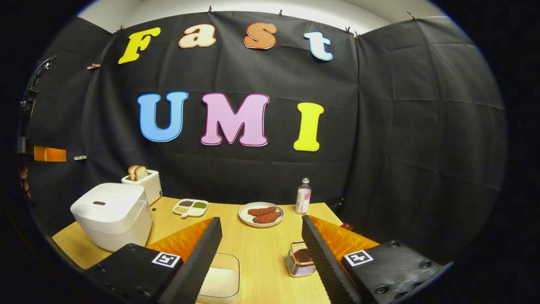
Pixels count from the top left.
Is distance camera to the spot at (300, 167) smaller than 200 centimeters? yes
Estimate depth: the wooden table seen at (260, 250). 46.0 centimeters
Let me know whether the spot at (291, 41) is farther from the camera than 50 centimeters. yes
Does the camera see the toaster seen at (144, 181) at a greater distance than the divided grain tray seen at (190, 207)? no
